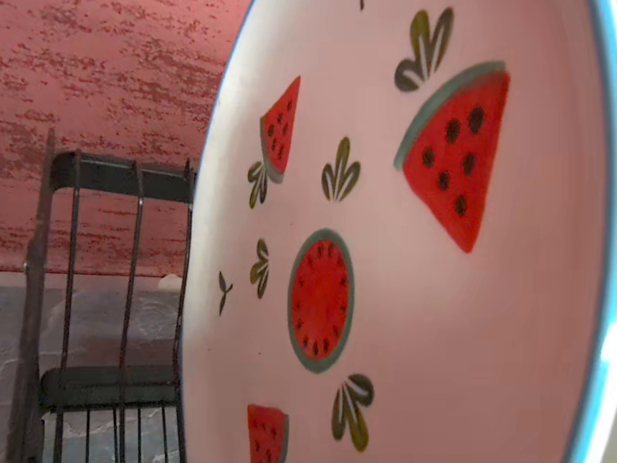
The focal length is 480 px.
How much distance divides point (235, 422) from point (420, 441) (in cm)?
10.3

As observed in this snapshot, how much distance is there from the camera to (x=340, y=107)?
0.480ft

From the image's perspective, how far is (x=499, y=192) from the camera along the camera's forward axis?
8.8 cm

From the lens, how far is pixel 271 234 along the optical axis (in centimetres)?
17.9

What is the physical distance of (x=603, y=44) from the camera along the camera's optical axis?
0.220 feet

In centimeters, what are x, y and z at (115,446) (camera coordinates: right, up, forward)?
(-14.1, -14.9, 35.5)

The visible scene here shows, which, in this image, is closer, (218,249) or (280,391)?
(280,391)

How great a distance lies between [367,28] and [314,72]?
0.029 meters

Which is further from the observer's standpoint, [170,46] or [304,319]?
[170,46]

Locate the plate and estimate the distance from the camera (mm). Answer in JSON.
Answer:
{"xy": [410, 321], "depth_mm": 105}

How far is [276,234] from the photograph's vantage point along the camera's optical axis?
0.574ft

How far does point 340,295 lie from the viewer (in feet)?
0.439

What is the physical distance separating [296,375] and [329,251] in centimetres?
3.9

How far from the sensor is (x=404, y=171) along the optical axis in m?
0.115

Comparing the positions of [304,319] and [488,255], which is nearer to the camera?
[488,255]

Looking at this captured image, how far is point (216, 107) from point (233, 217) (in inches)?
1.81

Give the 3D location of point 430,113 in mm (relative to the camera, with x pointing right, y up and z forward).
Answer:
(28, 24, 110)

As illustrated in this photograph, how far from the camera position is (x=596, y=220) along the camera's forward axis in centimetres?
6.5
